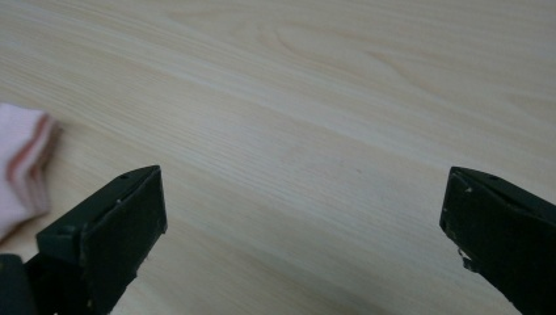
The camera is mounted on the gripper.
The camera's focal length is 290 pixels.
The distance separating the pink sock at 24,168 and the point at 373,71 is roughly 0.212 meters.
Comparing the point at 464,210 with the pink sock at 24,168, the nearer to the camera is the point at 464,210.
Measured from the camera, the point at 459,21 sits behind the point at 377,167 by 0.048 meters.
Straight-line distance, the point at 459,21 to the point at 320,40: 0.100 meters.
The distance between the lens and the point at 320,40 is 0.201 meters.
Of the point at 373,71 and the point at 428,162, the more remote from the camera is the point at 373,71.
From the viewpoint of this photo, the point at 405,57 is 0.189 meters away.
